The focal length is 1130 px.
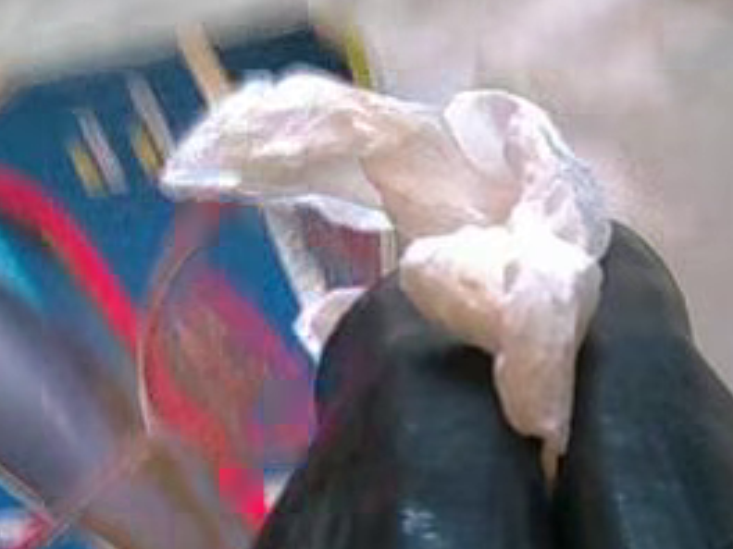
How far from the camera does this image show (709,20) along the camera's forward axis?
18.0 centimetres

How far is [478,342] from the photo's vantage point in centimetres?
6.7

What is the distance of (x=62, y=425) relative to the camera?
0.521 feet

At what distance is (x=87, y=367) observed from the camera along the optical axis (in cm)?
16.1

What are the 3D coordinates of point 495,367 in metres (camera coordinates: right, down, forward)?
(0.008, 0.006, 0.067)

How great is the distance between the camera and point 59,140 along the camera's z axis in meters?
0.178

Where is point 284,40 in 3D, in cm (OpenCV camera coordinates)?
(-1.3, -3.8, 18.9)

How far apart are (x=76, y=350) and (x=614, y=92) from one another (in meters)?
0.091

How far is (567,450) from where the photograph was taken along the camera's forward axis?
62 millimetres

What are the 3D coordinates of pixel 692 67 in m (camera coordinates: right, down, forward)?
(0.052, -0.033, 0.177)

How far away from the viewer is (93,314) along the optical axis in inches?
6.47

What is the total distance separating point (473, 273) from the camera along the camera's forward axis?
0.069 m

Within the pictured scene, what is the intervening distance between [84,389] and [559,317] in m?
0.107

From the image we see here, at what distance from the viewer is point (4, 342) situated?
0.546 ft
